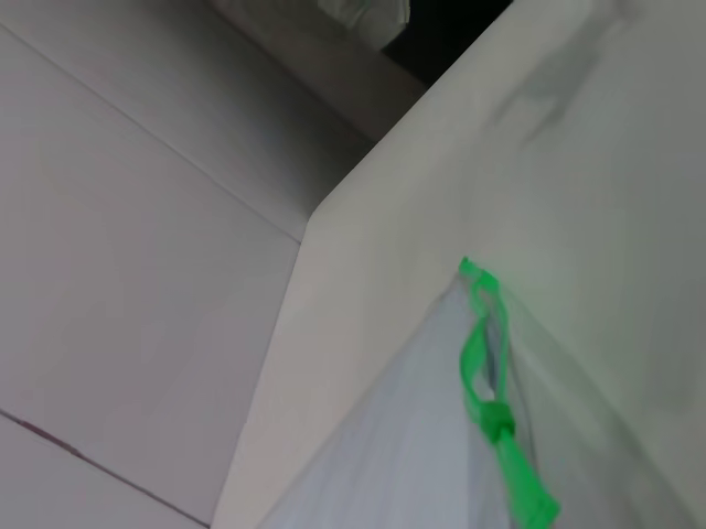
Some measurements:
Query: Is it the case that the small green knot is closer to the camera than the spot at 579,98?
Result: yes
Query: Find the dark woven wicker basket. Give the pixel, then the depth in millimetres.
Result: The camera can't see the dark woven wicker basket from here.
